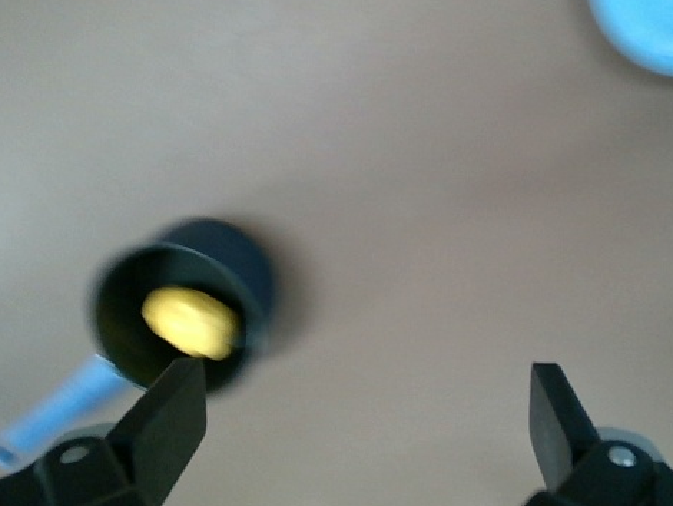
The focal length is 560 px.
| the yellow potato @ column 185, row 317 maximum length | 4.0 in |
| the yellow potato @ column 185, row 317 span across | 2.4 in |
